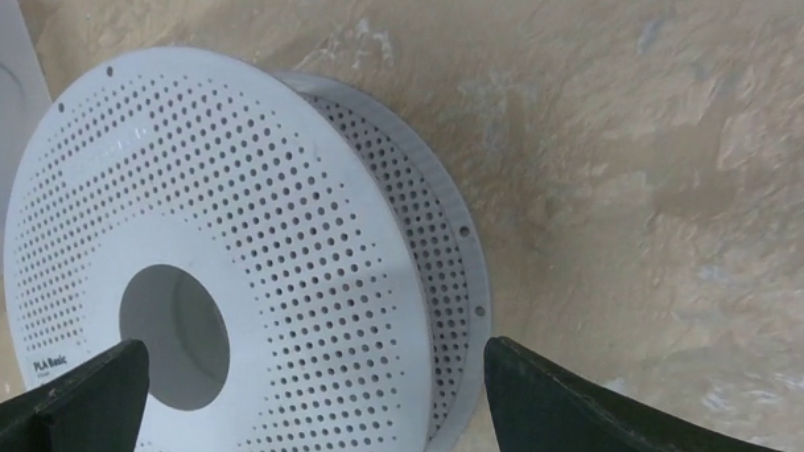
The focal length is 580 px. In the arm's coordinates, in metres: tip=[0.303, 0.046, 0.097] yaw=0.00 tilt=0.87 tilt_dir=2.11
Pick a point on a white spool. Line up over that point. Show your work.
White spool: pixel (210, 239)
Spot straight below the gripper: (351, 331)
Error right in the picture ≈ -0.051 m
Error up in the picture ≈ 0.025 m
Picture right, in the arm's axes = (cos(yaw), sin(yaw)) = (cos(0.00), sin(0.00)) = (1.000, 0.000)
Picture up, in the arm's axes = (-sin(yaw), cos(yaw)) = (0.000, 1.000)
Move = error right × picture right + error up × picture up = -0.051 × (1.000, 0.000) + 0.025 × (0.000, 1.000) = (-0.051, 0.025) m
New position = tip + move = (0.303, 0.046) + (-0.051, 0.025) = (0.252, 0.071) m
Length of the move = √((-0.051)² + 0.025²) = 0.057 m
Lined up to begin with (within 0.02 m)? 0.057 ≥ 0.02, so no
